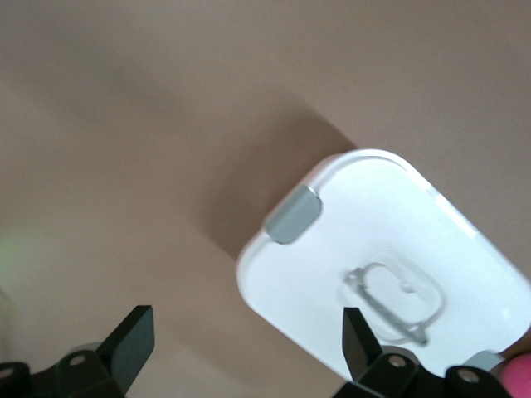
- What's the left-right separation from the fingertips to the lid @ (363,236) in inches? A rough figure will do.
- right by 4in
- Please estimate how far the lid @ (363,236) lies ahead of the gripper tips along its pointing axis. Give it in inches. A rough figure will do.
- roughly 7in
